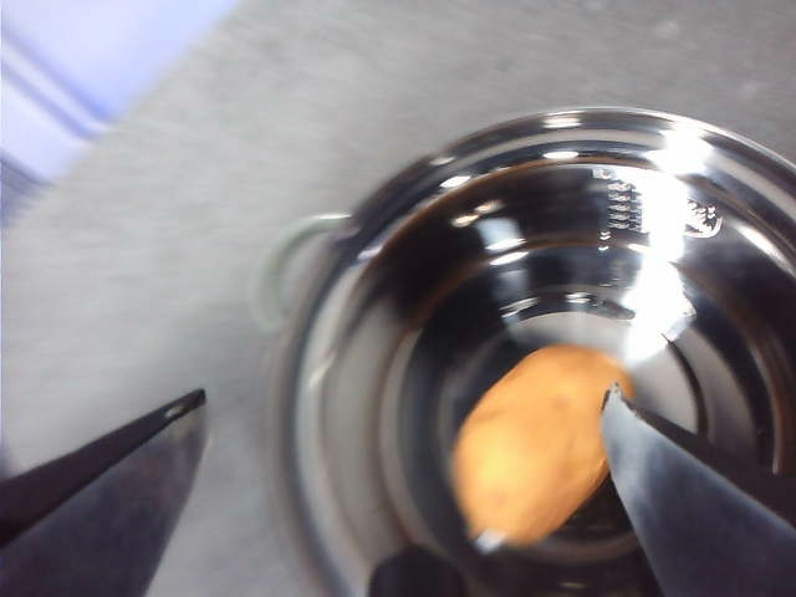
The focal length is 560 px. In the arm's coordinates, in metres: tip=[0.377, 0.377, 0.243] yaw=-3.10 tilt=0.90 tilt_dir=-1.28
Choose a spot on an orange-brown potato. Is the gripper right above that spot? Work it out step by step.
Orange-brown potato: at (529, 454)
Spot straight below the gripper: (487, 490)
Error right in the image ≈ 0.019 m
Error up in the image ≈ 0.012 m
Image right, in the arm's axes = (cos(yaw), sin(yaw)) = (cos(-3.10), sin(-3.10)) = (-0.999, -0.042)
Image up, in the arm's axes = (-sin(yaw), cos(yaw)) = (0.042, -0.999)
Move = error right × image right + error up × image up = 0.019 × (-0.999, -0.042) + 0.012 × (0.042, -0.999) = (-0.018, -0.013) m
New position = tip + move = (0.377, 0.377) + (-0.018, -0.013) = (0.359, 0.364) m
Distance to move = √((-0.018)² + (-0.013)²) = 0.022 m
Lined up (within 0.02 m)? 0.022 ≥ 0.02, so no
